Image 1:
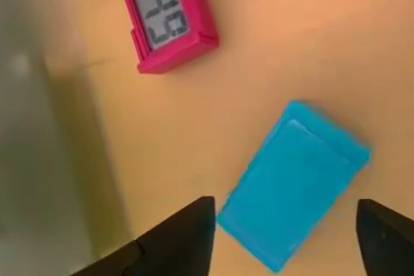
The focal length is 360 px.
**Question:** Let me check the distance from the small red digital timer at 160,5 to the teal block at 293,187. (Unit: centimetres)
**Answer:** I get 9 cm.

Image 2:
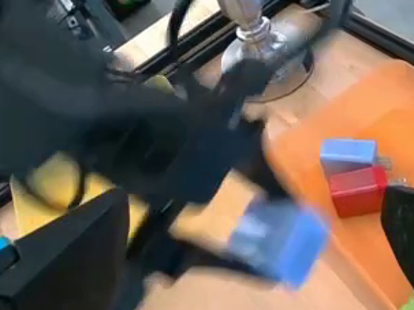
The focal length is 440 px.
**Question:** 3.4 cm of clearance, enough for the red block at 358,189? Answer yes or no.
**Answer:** No

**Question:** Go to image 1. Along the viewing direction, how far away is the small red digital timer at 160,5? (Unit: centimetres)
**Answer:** The depth is 15 cm.

